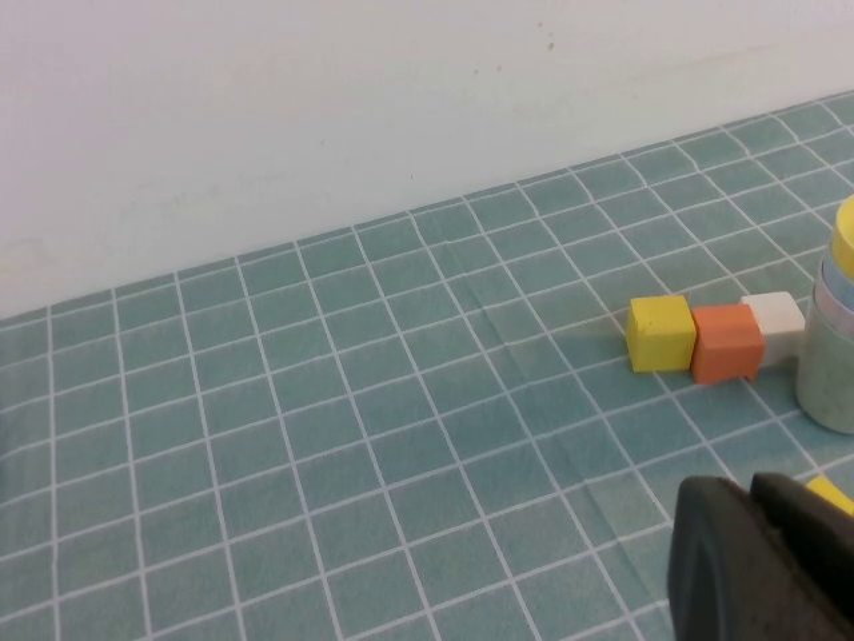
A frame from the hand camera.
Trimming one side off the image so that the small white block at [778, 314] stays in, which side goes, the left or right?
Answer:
left
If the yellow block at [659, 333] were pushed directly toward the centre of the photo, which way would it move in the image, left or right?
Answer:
left
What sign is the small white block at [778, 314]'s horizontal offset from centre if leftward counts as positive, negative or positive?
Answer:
negative
